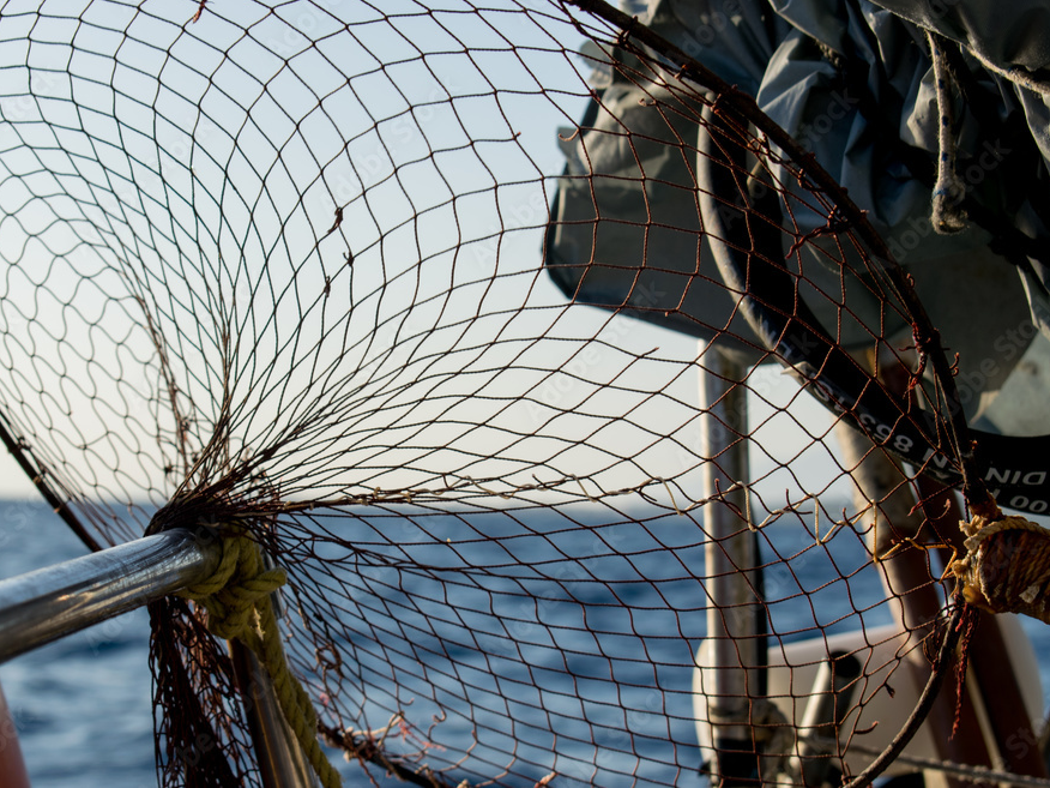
1. From the camera's point of view, is the rope knot at pixel (236,589) more than 1200 millimetres away?
no
2. I'd like the distance from the camera to the surface at (335,440). I need it in mm.
680
3. Depth reading at the surface at (873,131) (mm)?
720
4. is the surface at (1011,30) closer than 1000 millimetres to the camera
yes
